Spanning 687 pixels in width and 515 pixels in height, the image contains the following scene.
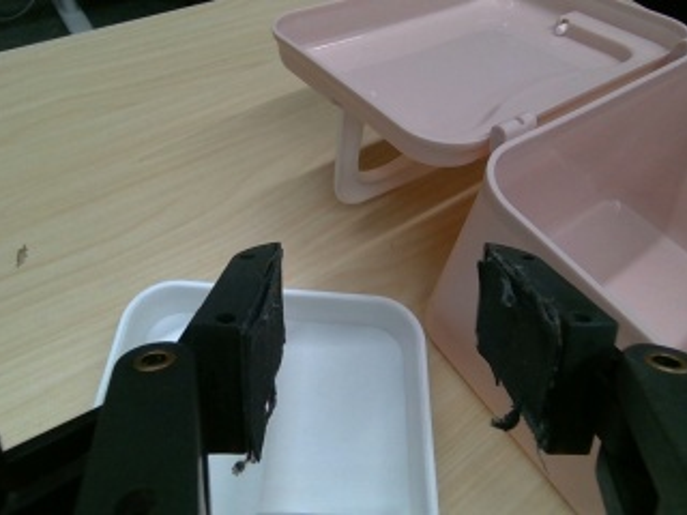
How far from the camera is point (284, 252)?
0.993 ft

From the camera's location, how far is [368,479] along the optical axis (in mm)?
230

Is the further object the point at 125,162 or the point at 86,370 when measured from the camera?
the point at 125,162

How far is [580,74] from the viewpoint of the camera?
27.7 cm

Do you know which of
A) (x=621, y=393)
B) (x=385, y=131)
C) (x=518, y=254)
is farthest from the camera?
(x=385, y=131)

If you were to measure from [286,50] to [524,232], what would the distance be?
17.4 cm

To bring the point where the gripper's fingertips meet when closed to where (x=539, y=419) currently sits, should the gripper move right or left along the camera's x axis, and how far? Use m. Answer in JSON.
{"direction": "right", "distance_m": 0.024}

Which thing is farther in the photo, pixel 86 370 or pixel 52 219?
pixel 52 219

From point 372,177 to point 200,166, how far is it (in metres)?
0.127

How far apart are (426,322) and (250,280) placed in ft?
0.659

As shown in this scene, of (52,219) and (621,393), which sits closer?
(621,393)

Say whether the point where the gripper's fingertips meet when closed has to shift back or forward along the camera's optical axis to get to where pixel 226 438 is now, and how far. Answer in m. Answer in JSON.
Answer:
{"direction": "back", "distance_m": 0.037}

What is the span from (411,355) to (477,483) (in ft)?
0.235

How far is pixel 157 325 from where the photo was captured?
263 mm

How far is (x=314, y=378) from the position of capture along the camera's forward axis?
0.257 meters

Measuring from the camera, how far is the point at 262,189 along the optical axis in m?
0.330

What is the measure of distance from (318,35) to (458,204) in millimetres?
150

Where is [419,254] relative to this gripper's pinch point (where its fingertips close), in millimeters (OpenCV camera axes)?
(41, -10, 199)

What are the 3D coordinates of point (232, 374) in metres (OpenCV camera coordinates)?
(-0.017, 0.018, 0.073)

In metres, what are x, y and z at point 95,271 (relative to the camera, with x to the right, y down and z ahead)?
(-0.150, 0.008, 0.281)

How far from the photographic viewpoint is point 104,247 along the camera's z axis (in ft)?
0.954

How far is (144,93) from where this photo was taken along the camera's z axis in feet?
1.236

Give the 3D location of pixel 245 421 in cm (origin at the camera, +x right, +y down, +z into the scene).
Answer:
(-1.6, 2.7, 7.6)

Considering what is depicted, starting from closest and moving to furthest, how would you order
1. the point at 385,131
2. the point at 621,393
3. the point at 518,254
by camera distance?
the point at 621,393 < the point at 518,254 < the point at 385,131

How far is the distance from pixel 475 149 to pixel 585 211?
0.187m

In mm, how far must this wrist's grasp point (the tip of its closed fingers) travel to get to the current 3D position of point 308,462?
154

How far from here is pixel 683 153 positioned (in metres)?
0.299
